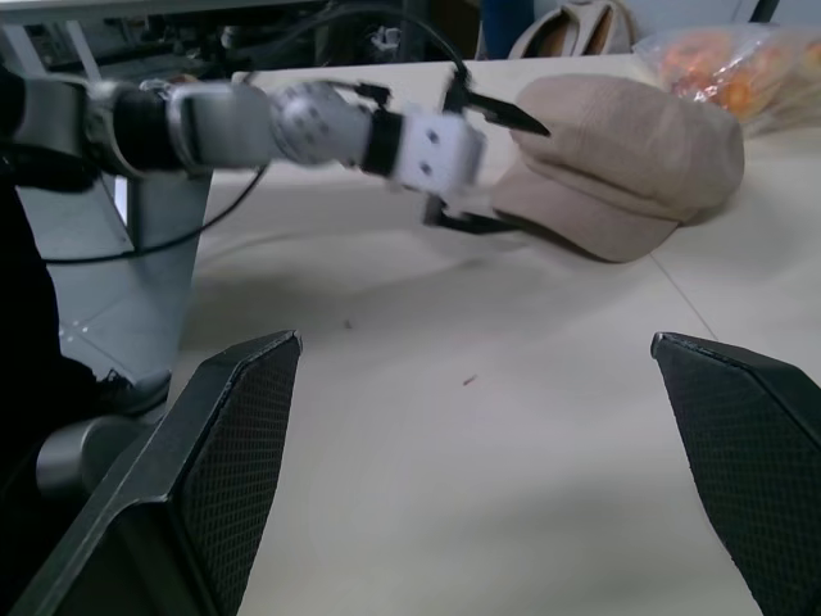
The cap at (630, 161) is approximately 195 mm in width.
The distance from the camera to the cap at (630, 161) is 412 mm.
